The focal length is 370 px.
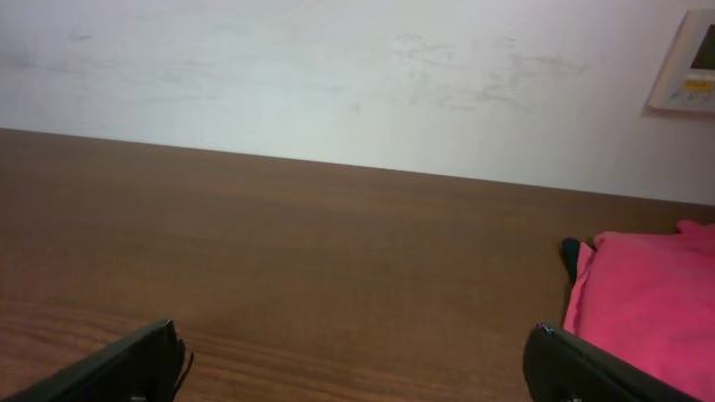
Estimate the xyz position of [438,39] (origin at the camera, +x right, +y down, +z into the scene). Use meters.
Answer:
(0.116, -0.233, 0.542)

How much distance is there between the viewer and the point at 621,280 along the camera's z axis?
37.4 centimetres

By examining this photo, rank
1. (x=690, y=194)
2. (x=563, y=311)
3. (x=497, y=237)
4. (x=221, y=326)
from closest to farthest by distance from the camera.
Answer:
(x=221, y=326)
(x=563, y=311)
(x=497, y=237)
(x=690, y=194)

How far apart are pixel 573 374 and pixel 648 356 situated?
0.305 meters

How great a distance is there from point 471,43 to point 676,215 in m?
0.392

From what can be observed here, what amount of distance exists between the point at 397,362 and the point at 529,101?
0.448 meters

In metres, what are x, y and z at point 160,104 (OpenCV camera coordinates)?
(-0.337, -0.165, 0.631)

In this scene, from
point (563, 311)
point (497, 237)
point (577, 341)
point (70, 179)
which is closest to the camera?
point (577, 341)

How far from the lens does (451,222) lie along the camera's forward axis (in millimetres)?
489

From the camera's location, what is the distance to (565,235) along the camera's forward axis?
48.1cm

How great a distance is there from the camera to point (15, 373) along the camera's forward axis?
0.862 feet

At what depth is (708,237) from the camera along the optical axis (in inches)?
19.01

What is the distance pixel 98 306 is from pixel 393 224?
321 mm

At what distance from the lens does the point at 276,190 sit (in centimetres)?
53.8

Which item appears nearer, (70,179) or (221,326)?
(221,326)

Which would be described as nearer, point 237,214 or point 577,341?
point 577,341

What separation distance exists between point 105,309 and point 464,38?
543 mm

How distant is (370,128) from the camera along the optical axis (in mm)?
611

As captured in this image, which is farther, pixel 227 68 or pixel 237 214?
pixel 227 68

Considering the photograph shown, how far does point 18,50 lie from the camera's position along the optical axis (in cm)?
61.8

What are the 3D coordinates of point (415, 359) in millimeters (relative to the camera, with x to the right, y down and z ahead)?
(45, 126, 295)

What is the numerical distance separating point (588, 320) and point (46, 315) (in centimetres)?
46.7

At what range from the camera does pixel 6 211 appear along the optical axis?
0.448 meters
